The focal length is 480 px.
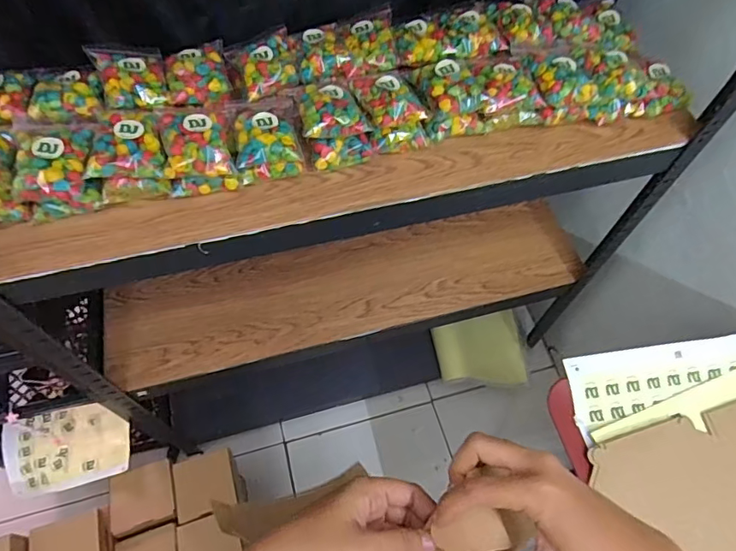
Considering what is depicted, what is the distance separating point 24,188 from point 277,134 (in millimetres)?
269

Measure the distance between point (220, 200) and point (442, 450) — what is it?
98.1 cm

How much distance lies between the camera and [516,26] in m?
0.651

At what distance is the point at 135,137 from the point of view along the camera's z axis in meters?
0.539

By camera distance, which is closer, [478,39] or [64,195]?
[64,195]

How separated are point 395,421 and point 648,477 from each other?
78.6 cm

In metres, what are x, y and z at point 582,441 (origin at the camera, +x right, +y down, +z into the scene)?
(0.282, 0.218, 0.637)

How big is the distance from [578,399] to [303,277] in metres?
0.529

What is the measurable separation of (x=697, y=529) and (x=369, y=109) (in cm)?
65.2

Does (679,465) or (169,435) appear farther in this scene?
(169,435)

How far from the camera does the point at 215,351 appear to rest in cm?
87.4

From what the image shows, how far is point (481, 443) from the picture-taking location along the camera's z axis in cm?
31.2

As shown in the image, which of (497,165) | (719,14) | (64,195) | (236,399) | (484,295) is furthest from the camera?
(236,399)

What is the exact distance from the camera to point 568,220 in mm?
1144

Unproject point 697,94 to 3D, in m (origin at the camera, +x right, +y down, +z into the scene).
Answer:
(0.539, -0.296, 0.794)

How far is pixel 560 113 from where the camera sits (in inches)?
24.41

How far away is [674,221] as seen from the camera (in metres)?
0.859

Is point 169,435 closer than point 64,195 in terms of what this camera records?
No

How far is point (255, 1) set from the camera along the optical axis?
0.750 metres

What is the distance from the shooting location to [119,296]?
3.059ft

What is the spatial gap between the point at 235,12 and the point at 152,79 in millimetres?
231

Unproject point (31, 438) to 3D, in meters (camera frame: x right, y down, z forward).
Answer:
(-0.699, 0.339, 1.007)

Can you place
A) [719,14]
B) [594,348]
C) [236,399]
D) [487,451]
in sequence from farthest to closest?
[236,399]
[594,348]
[719,14]
[487,451]
